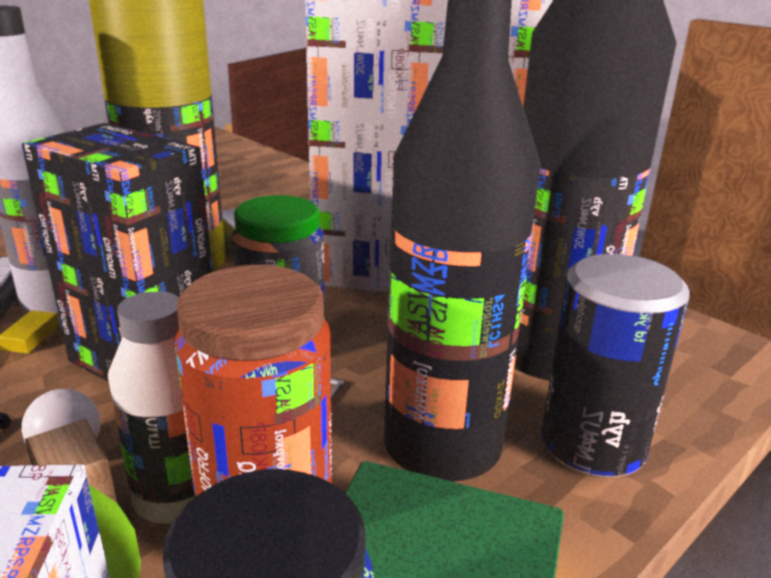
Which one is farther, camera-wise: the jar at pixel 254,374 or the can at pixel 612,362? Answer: can
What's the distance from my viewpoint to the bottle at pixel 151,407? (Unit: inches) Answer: 13.8
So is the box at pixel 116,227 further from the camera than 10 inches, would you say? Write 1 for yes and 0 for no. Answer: 1
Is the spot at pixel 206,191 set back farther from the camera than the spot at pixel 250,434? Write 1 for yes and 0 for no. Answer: 1
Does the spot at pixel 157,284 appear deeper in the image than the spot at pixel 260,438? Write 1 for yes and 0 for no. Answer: 1
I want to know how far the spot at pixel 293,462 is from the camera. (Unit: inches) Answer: 12.5
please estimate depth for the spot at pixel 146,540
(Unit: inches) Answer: 14.9
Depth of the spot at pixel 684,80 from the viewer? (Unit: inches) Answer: 59.9
